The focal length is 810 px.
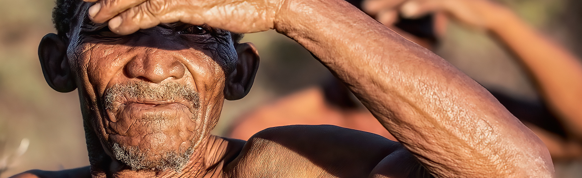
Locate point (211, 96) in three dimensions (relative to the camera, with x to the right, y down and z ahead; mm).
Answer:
(-163, 14, 1669)

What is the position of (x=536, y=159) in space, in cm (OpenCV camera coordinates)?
(40, 12, 132)

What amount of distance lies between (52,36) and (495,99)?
1.05 m

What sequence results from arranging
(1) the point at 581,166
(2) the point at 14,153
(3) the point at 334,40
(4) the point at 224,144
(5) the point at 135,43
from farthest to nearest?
1. (1) the point at 581,166
2. (2) the point at 14,153
3. (4) the point at 224,144
4. (5) the point at 135,43
5. (3) the point at 334,40

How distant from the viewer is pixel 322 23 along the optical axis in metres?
1.30

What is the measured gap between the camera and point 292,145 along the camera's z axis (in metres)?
1.68

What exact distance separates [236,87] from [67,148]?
7910mm

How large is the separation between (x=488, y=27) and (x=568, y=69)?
0.38 meters

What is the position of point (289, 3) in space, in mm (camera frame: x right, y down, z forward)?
(-2, -137, 1293)

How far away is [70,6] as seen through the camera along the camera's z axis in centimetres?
181

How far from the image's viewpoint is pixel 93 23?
1664 mm

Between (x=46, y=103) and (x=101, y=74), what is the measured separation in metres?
7.85

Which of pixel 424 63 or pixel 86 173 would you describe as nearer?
pixel 424 63

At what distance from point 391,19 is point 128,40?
0.99 metres

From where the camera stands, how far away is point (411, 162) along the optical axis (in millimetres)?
1446

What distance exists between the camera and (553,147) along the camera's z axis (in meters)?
3.14

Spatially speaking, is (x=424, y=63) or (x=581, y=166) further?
(x=581, y=166)

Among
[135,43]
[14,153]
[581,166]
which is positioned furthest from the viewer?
[581,166]

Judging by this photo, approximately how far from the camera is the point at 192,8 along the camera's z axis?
1240 mm

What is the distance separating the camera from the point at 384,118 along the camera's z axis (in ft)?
4.41

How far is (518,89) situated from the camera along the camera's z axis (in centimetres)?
869

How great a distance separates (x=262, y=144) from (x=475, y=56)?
6861mm
